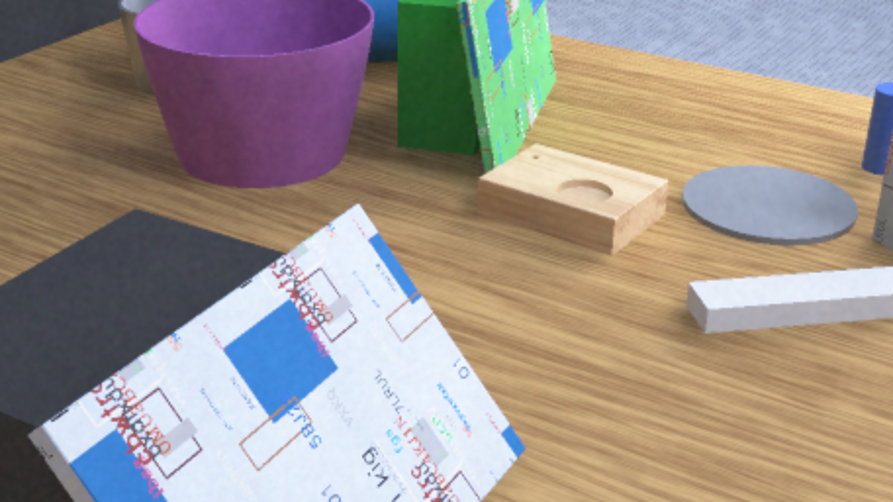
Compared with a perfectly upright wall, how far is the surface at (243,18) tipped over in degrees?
11
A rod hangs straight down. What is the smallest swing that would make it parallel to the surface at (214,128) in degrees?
13
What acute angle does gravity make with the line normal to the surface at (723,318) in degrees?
88
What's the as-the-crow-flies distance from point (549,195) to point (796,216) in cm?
13.6
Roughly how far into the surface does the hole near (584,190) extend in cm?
0.4
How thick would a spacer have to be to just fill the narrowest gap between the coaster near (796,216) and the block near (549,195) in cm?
1.3
